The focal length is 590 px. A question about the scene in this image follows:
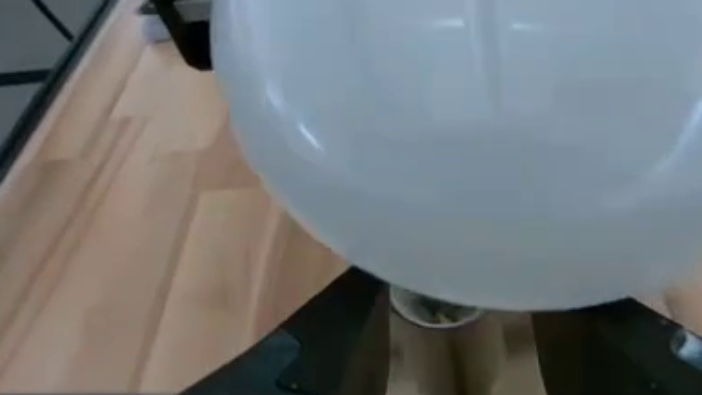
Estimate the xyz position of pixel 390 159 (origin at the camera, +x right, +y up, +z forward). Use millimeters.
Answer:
(5, 5, 71)

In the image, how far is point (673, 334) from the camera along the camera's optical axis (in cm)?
7.0

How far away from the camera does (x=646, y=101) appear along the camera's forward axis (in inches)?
2.61

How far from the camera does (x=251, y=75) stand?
7.7cm

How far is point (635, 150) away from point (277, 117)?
0.043m

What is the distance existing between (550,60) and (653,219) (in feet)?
0.073

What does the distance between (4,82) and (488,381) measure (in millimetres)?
2057

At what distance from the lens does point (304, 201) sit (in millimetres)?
76

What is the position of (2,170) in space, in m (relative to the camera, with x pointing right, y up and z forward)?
(-0.221, 0.018, 0.396)

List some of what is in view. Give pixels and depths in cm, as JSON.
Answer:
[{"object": "dome", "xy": [522, 57], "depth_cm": 6.9}]

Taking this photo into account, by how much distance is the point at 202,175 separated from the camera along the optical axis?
35.8 cm

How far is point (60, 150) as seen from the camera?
0.399 m

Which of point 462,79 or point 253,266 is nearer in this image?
point 462,79

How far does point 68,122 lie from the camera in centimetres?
41.8

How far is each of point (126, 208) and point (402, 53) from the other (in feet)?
1.021

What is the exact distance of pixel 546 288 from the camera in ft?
0.234

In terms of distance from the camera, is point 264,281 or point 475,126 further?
point 264,281

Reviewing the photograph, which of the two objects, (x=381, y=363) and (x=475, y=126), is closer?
(x=475, y=126)
